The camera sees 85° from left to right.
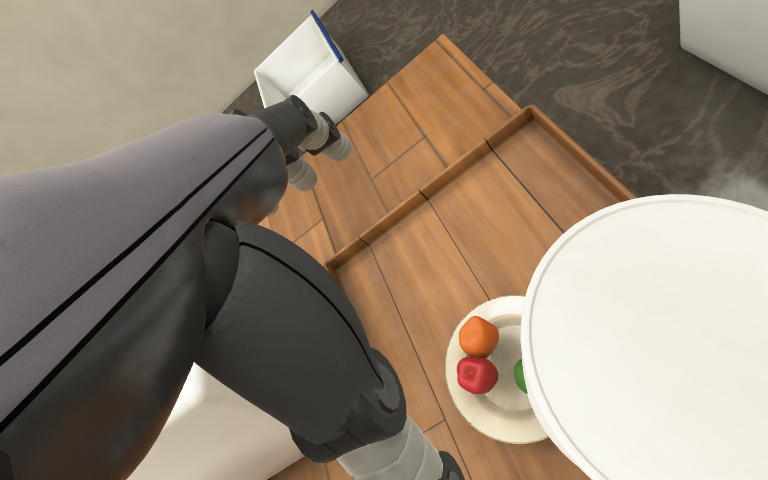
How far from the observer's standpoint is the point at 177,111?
320.4cm

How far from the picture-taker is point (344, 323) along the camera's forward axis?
0.280 ft

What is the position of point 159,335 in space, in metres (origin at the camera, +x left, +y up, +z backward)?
(0.030, -0.013, -0.057)

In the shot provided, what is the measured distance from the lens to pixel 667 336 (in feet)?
0.92

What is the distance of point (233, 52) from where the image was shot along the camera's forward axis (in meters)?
3.04

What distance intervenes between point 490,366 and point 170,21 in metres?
3.20

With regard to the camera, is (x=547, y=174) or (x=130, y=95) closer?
(x=547, y=174)

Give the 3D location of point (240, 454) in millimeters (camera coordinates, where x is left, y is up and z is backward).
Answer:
(172, -257, -506)

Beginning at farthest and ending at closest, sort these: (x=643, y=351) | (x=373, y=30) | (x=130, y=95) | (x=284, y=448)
1. (x=130, y=95)
2. (x=373, y=30)
3. (x=284, y=448)
4. (x=643, y=351)

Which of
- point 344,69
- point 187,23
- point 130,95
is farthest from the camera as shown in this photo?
point 130,95

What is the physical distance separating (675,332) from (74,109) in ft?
12.15

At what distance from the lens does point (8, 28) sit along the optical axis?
252.5 centimetres

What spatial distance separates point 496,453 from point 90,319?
49.0 cm

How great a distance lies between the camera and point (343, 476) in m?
0.55

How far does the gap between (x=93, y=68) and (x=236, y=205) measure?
3.52m

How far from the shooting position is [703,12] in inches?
49.00

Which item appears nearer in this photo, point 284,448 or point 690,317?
point 690,317

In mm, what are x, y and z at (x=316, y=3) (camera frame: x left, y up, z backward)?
(477, 1673, -2985)

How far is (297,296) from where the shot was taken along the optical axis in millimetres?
78

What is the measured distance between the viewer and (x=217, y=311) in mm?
73

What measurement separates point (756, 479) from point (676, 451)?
0.131ft

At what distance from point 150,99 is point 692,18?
3.21 meters

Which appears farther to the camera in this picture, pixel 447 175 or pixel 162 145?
pixel 447 175
